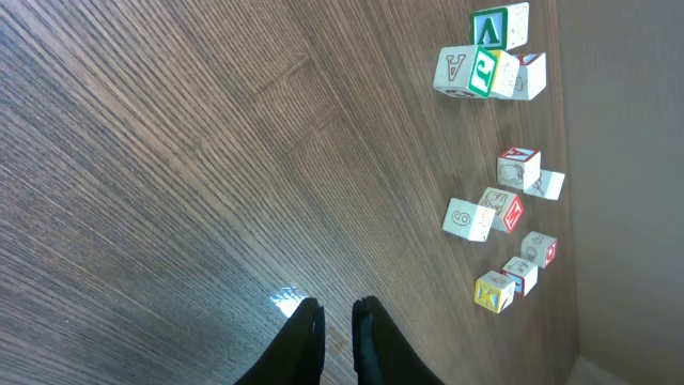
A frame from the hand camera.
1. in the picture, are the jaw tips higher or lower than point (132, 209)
lower
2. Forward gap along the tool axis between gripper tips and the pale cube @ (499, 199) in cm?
about 22.1 cm
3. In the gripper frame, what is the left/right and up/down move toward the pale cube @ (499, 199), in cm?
14.9 cm right / 7.7 cm down
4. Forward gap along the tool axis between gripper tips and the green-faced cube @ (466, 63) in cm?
about 18.3 cm
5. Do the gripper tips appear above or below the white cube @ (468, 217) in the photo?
below
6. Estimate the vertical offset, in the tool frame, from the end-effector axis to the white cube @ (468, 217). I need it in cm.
7.5 cm down
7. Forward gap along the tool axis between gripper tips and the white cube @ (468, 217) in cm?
about 18.3 cm
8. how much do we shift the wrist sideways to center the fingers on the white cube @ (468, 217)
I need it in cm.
10.7 cm right
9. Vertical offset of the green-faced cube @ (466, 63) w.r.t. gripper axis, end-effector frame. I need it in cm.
4.8 cm up
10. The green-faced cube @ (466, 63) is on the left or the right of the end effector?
right
